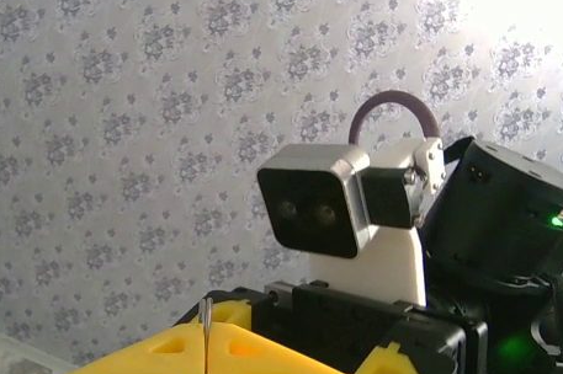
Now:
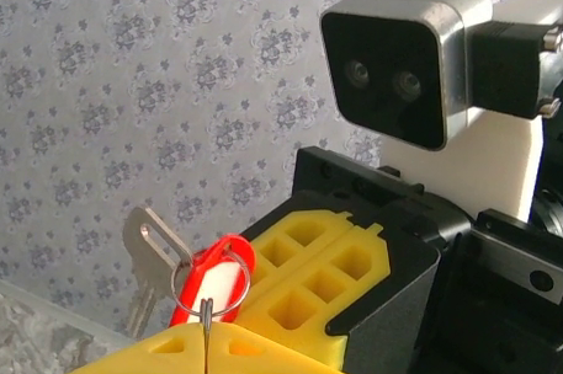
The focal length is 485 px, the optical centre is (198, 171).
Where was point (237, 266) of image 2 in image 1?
moved
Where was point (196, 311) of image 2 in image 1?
moved
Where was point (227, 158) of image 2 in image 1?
[190, 190]
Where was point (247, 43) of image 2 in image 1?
[211, 81]
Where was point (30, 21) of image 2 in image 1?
out of view
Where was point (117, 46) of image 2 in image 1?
[84, 79]
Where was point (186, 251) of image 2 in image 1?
moved
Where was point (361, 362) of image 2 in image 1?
out of view
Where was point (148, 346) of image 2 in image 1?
on the gripper
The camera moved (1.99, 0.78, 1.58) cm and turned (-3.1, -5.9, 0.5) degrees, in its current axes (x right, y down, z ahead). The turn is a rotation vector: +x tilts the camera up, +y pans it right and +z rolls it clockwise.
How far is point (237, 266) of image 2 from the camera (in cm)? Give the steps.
Match in image 1: it moved, so can't triangulate
Depth ≈ 12.1 cm
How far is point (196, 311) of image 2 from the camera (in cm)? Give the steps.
Match in image 1: it moved, so can't triangulate
Depth ≈ 11.3 cm
